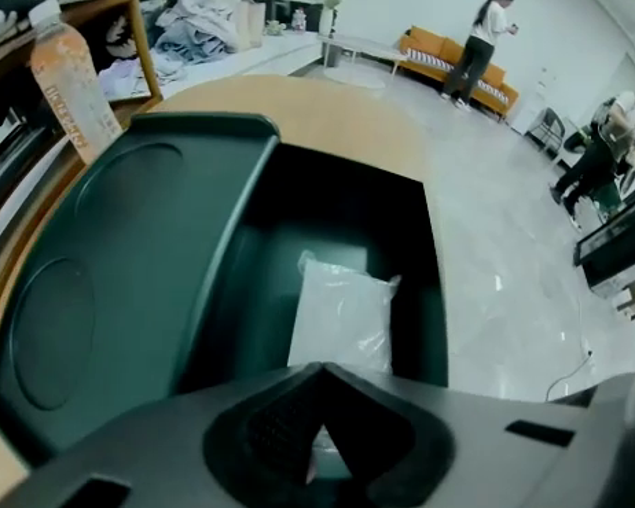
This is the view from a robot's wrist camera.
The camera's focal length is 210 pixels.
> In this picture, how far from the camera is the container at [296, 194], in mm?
The camera is 189 mm from the container at [296, 194].
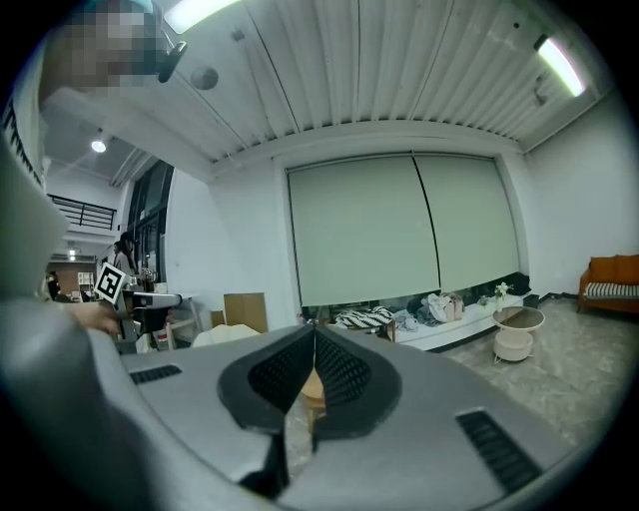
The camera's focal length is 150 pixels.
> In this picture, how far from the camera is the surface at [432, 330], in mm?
The camera is 1372 mm from the surface at [432, 330].
